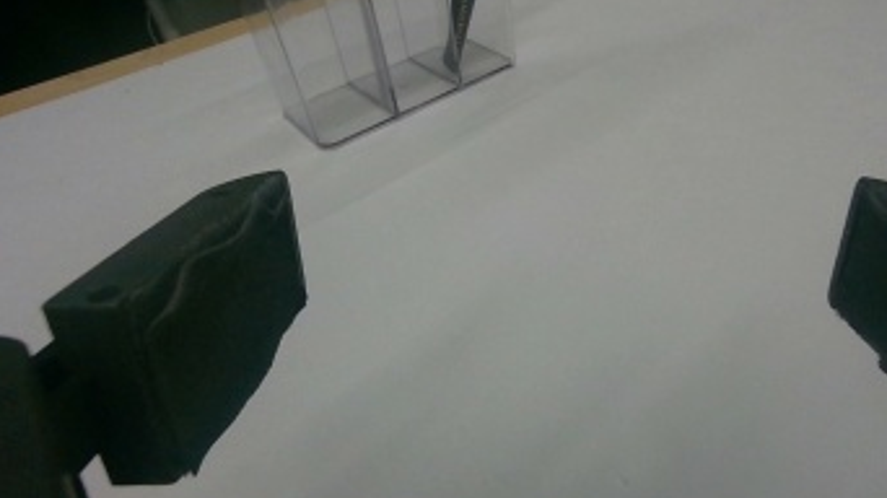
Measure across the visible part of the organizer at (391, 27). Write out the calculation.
Physical size ≈ 13.3 cm
Edge pixels: (252, 27), (509, 27)
Size in pixels = 509 − 252 = 257 px
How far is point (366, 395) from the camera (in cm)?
17.5
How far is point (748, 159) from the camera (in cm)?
25.5
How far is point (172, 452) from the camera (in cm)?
6.4
